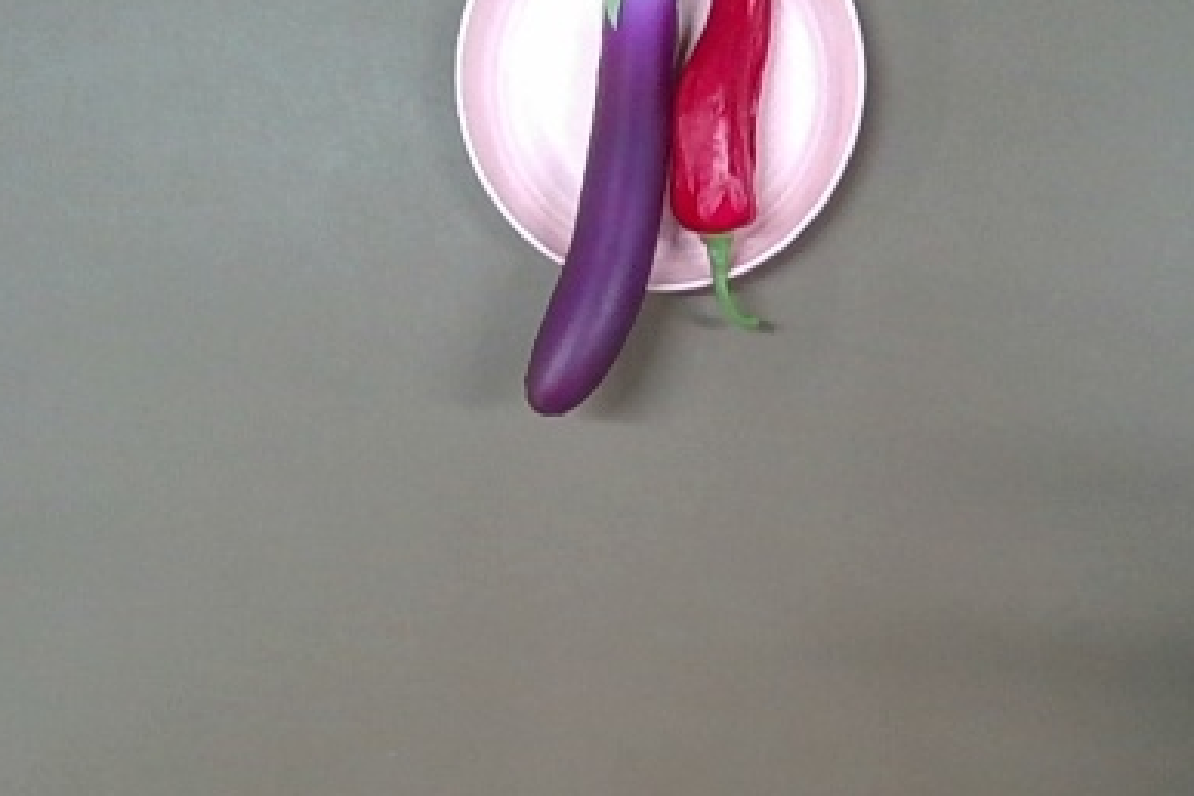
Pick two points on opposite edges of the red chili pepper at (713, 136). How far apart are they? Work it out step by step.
True size ~ 3.8 cm
Edges: (674, 136), (755, 138)
Apparent size = sqrt((755 - 674)**2 + (138 - 136)**2) = 81 px
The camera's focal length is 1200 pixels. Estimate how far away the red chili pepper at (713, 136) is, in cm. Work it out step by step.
Depth = focal length * true size / apparent size = 1200 * 3.8 / 81 = 56.3 cm
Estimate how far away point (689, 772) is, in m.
0.678
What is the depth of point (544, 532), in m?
0.651
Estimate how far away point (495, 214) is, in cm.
61.6
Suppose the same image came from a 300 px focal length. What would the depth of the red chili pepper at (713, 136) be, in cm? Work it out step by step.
Depth = focal length * true size / apparent size = 300 * 3.8 / 81 = 14.1 cm
